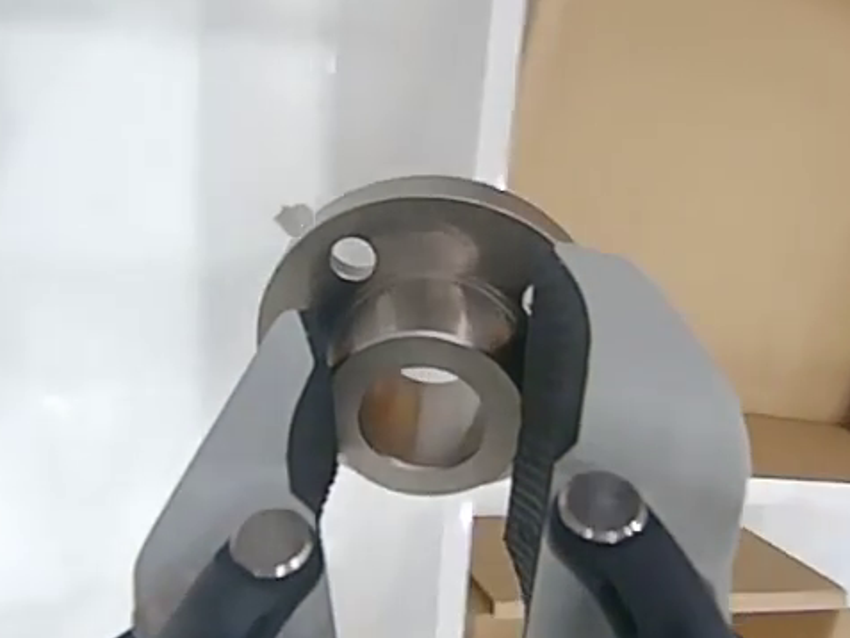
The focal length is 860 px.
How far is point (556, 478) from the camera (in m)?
0.089
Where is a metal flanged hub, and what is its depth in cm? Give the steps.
Location: (419, 271)
Endpoints: (363, 474), (436, 178)
Apparent size = √((436 - 363)² + (474 - 178)²) = 305 px
Physical size ≈ 4.4 cm
Distance from the camera = focal length · physical size / apparent size = 860 · 4.4 / 305 = 12.4 cm
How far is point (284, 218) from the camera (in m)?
0.289
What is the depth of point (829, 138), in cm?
38.9
